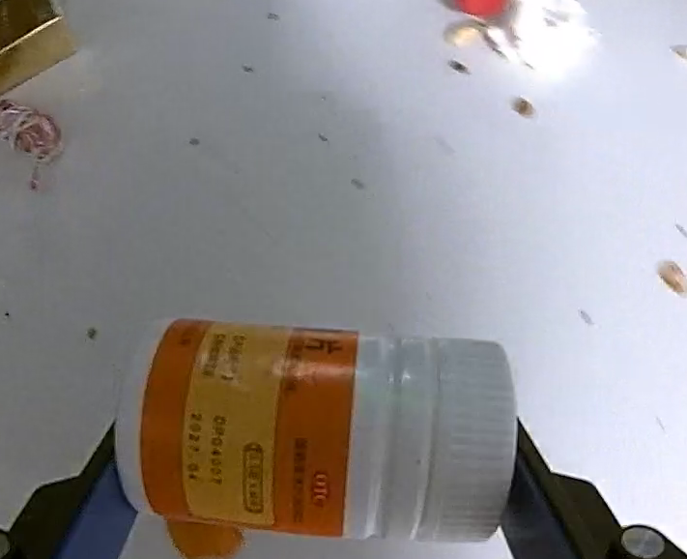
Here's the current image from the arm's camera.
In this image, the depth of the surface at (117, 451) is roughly 9.4 cm.
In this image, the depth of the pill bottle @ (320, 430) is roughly 9.3 cm.
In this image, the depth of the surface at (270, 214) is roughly 29.0 cm.
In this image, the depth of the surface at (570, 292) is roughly 26.6 cm.
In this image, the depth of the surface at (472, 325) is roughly 26.3 cm.
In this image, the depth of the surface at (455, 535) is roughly 9.8 cm.
